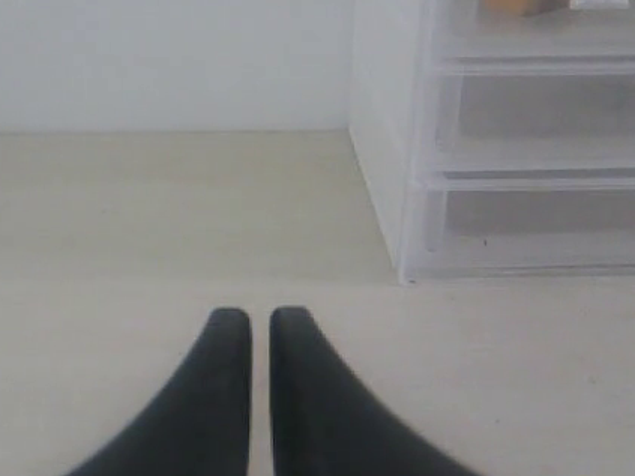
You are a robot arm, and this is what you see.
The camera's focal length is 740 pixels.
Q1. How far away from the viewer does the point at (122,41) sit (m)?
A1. 0.651 meters.

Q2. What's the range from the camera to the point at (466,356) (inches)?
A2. 17.2 inches.

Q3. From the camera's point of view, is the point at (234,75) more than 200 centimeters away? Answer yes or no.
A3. No.

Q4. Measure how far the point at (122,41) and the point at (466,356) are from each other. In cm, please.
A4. 41.7 centimeters.

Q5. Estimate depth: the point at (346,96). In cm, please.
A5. 69.8 centimeters.

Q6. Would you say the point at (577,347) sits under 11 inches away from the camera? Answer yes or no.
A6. No.

